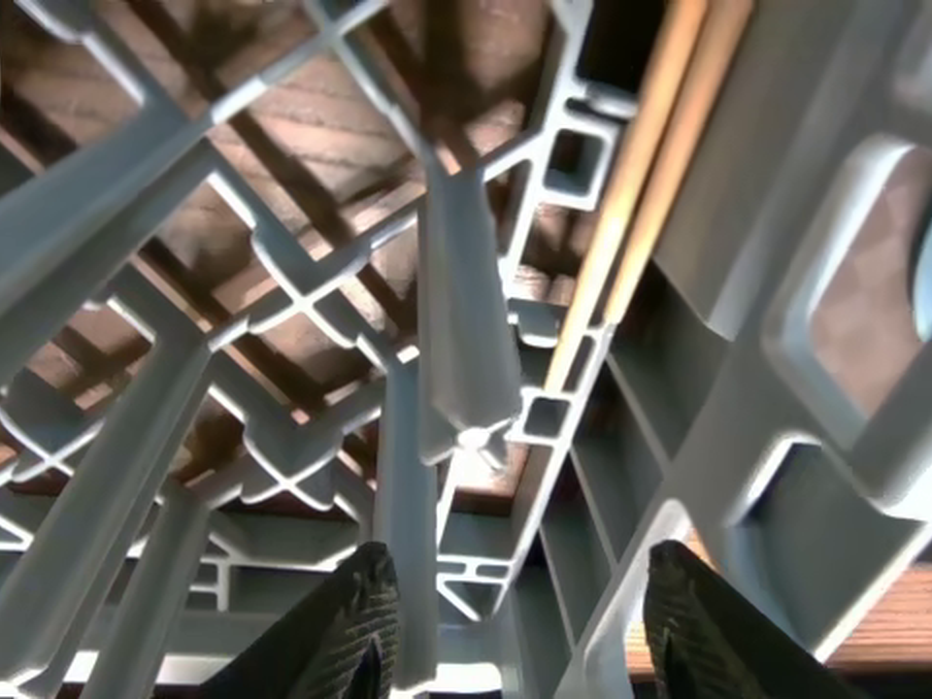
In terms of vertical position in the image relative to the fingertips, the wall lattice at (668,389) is further up.
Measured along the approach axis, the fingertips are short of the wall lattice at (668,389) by 5.8 centimeters.
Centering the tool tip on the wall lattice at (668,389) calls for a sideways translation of 3.7 centimeters right.
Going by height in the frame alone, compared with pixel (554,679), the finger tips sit higher.
